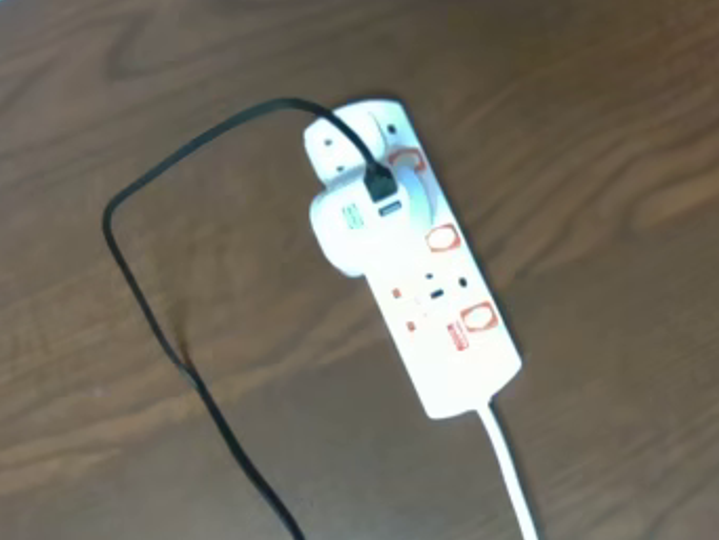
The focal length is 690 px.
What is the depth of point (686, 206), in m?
0.425
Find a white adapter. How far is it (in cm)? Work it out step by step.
Pixel: (392, 242)
Edge pixels: (344, 136), (473, 410)
Apparent span = √((473 − 344)² + (410 − 136)²) = 303 px
Actual span ≈ 18.7 cm
Depth = focal length × actual span / apparent span = 690 × 18.7 / 303 = 42.6 cm
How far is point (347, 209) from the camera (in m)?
0.392
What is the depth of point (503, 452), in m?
0.423
